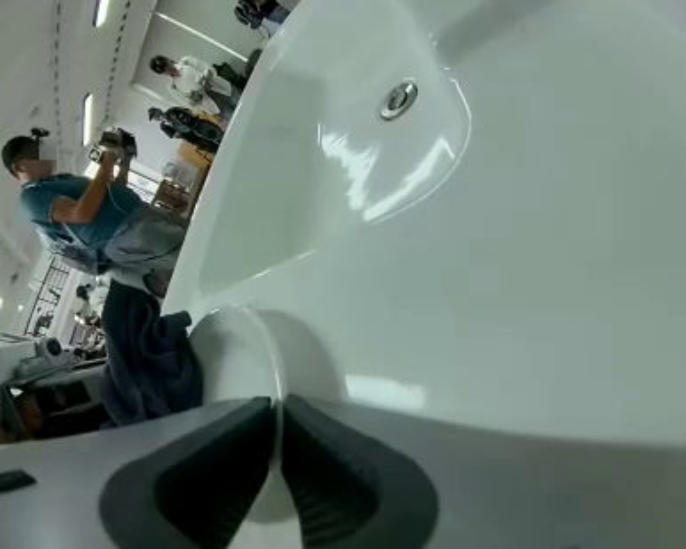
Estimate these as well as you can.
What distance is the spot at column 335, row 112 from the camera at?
around 48.3 cm

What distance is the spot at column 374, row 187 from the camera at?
around 35.7 cm

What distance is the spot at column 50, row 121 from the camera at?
around 189.8 cm

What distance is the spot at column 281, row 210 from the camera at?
around 41.0 cm

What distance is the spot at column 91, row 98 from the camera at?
around 228.1 cm

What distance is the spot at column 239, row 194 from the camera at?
around 38.3 cm

